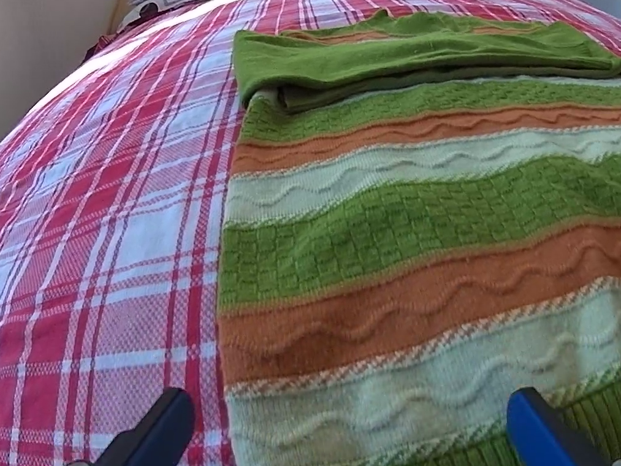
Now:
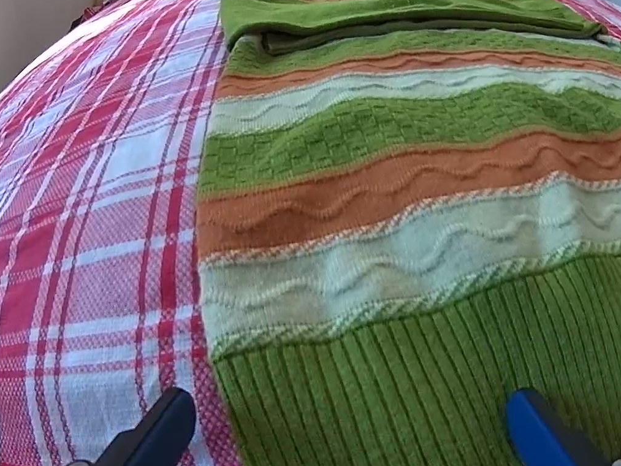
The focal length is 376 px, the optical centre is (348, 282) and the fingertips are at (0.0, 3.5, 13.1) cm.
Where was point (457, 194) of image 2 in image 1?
[497, 316]
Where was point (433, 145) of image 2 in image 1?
[470, 249]
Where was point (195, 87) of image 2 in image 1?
[209, 152]
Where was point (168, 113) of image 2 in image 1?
[182, 185]
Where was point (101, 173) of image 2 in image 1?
[114, 257]
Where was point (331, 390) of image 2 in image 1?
out of view
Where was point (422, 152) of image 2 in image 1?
[459, 260]
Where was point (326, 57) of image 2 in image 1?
[348, 119]
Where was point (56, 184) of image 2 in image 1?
[68, 262]
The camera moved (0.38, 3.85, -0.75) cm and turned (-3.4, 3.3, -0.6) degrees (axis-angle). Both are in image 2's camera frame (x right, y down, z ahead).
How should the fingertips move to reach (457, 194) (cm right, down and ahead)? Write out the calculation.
Same point in image 1: (497, 316)
Lens distortion: small
Without the rotation = (497, 316) rotated by (3.4, -3.3, 0.6) degrees = (472, 295)
Disparity in y = 295 − 194 = 101 px
Pixels from centre = 295 − 282 = 13 px
Depth = (focal length × move down − pixels from centre × move ahead) ÷ disparity = (376 × 3.85 − 13 × (-0.75)) ÷ 101 = (1447.6 − (-9.75)) ÷ 101 = 1457.35 ÷ 101 = 14.4 cm
Right of the camera ≈ 4.4 cm
Down from the camera ≈ -3.6 cm
Offset = (right, down, depth) − fingertips = (4.4, -3.6, 14.4) − (0.0, 3.5, 13.1) = (4.4, -7.1, 1.3) cm
If I closed now, would that point be between the fingertips? no
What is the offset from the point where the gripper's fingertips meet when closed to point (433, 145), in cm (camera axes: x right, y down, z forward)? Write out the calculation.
Same point in image 1: (470, 249)
Lens distortion: too large to triangulate
Depth ≈ 15.6 cm
Right of the camera ≈ 3.8 cm
Down from the camera ≈ -6.1 cm
Offset = (right, down, depth) − fingertips = (3.8, -6.1, 15.6) − (0.0, 3.5, 13.1) = (3.8, -9.6, 2.5) cm
If I closed now, would that point be between the fingertips? no
